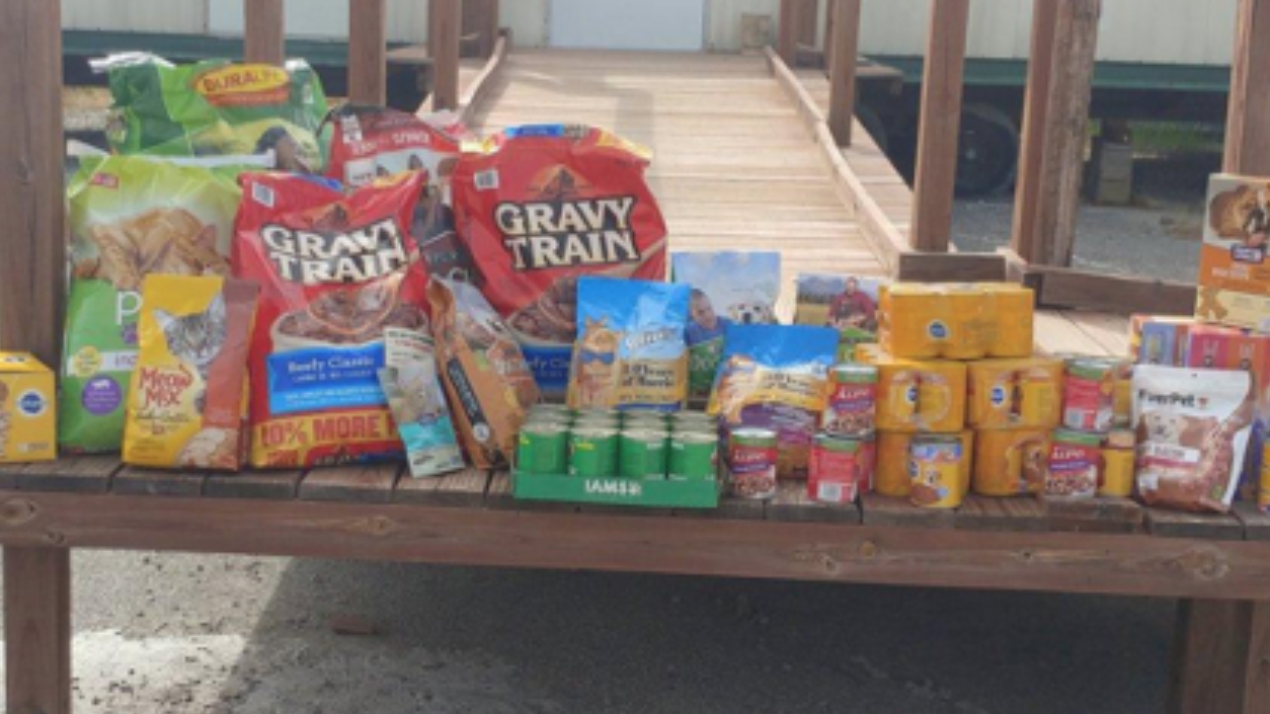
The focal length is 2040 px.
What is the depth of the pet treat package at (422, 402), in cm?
398.0
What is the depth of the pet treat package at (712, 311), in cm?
435.2
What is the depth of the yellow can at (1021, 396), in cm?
386.5
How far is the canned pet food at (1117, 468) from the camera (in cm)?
385.5
